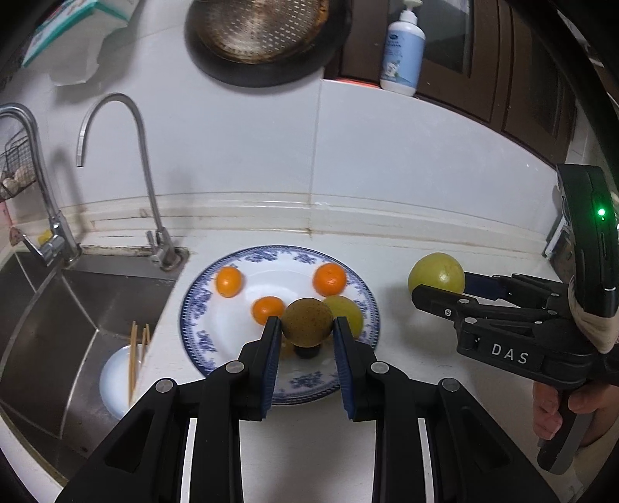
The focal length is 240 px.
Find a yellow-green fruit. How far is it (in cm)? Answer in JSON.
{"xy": [348, 309], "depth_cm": 21.8}
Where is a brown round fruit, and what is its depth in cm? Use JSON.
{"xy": [307, 322], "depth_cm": 11.6}
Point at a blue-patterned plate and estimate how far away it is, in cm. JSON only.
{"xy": [310, 381], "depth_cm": 19.3}
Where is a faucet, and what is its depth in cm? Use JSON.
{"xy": [165, 250], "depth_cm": 30.0}
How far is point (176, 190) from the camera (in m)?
0.35
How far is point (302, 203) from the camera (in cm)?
38.1
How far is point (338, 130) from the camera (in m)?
0.31
